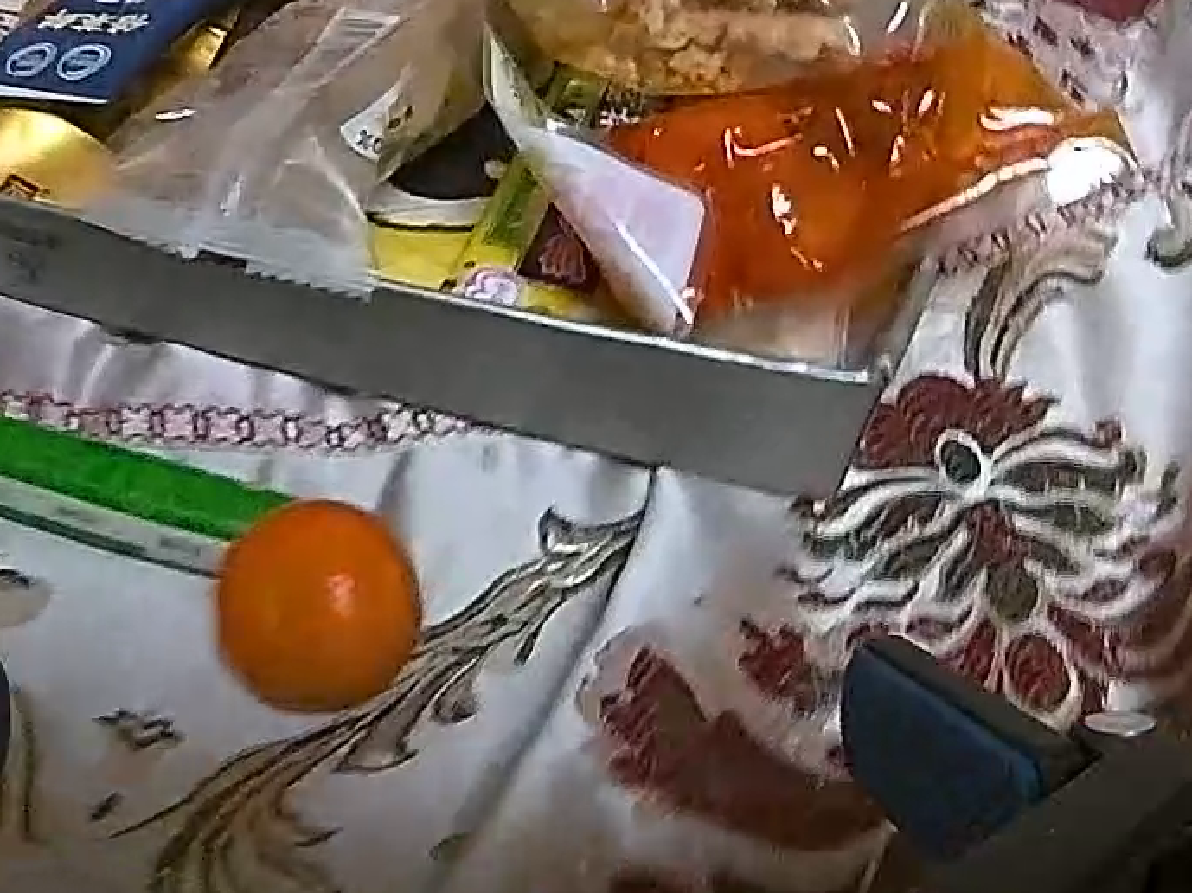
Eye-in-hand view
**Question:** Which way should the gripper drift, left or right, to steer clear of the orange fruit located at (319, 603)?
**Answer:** right

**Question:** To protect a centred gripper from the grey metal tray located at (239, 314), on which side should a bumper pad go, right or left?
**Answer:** left

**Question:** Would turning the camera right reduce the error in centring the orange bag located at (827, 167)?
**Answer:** yes

